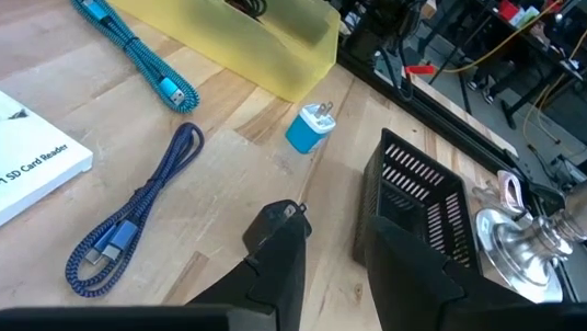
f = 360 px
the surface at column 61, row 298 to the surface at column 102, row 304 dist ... 1.9 centimeters
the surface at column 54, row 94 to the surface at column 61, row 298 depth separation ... 8.1 centimeters
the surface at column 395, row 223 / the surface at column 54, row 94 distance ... 32.6 centimeters
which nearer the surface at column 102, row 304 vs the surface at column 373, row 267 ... the surface at column 373, row 267
